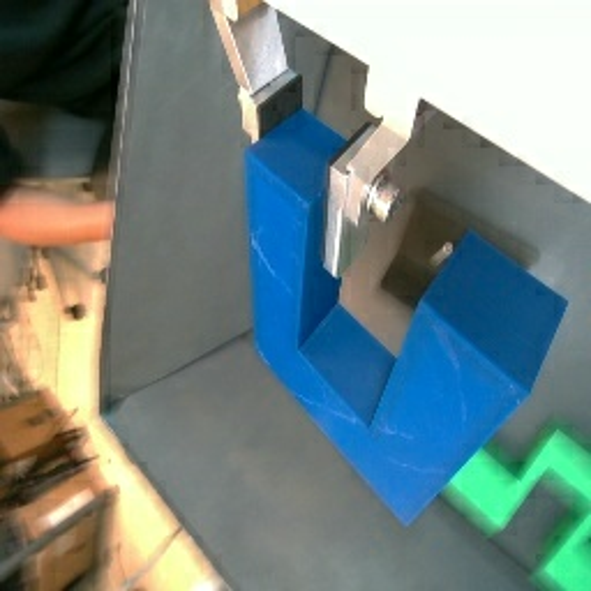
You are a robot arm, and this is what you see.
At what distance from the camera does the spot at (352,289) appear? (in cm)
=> 44.5 centimeters from the camera.
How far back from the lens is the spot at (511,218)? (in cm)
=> 34.7 centimeters from the camera.
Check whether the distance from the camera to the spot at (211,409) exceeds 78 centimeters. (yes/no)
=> No.
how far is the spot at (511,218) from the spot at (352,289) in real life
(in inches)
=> It comes to 7.0 inches.
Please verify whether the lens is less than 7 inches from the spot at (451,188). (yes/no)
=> No.
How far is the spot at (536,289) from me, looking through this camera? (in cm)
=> About 10.0 centimeters.
